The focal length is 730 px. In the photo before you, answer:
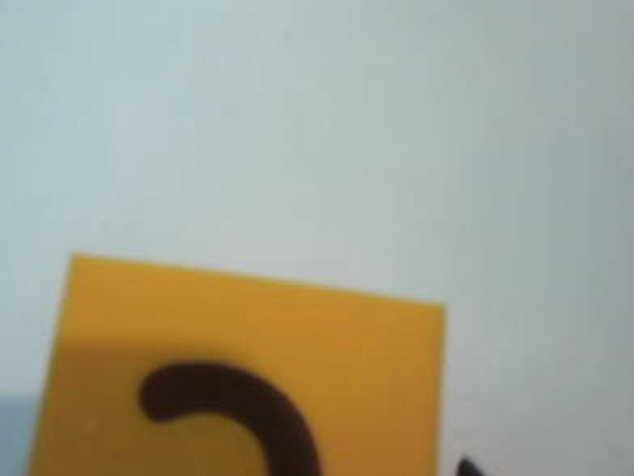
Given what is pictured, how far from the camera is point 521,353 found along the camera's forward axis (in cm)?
19.8

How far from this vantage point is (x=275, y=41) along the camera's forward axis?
0.692 feet

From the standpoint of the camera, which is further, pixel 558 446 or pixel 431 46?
pixel 431 46

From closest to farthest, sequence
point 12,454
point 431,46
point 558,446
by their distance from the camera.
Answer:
1. point 12,454
2. point 558,446
3. point 431,46

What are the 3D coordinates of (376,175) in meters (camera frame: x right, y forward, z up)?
(0.016, 0.205, 0.017)

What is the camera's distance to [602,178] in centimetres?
21.5

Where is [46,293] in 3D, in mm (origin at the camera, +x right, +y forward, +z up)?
(-69, 184, -14)

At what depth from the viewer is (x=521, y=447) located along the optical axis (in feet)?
0.630

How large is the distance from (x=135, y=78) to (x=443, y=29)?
92 mm

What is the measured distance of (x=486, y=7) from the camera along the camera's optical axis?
224 mm

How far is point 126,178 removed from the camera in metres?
0.194

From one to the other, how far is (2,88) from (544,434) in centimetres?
16.9

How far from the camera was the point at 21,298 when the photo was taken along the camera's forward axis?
0.598 ft

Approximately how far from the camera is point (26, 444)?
0.174m

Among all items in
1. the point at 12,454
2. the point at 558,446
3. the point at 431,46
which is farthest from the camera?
the point at 431,46

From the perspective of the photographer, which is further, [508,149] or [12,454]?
[508,149]

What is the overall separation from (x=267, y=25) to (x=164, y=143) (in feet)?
0.156

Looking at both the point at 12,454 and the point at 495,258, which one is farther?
the point at 495,258

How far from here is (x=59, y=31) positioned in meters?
0.201

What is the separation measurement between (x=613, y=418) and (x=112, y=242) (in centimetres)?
13.7

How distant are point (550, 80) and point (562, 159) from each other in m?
0.025

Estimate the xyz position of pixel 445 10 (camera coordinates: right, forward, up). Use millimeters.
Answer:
(39, 222, 68)
